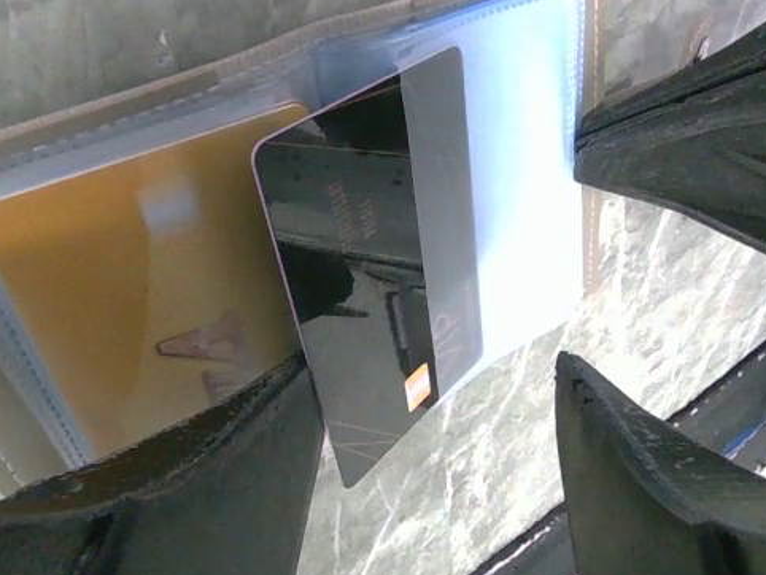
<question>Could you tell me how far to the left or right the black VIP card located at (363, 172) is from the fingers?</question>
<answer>left: 1.4 cm</answer>
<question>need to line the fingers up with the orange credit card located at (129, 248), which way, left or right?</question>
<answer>left</answer>
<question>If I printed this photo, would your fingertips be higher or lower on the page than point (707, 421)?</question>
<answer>higher</answer>
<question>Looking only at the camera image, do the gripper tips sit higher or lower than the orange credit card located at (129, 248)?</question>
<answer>lower</answer>
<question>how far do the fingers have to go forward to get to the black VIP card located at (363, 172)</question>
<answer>1.7 cm</answer>
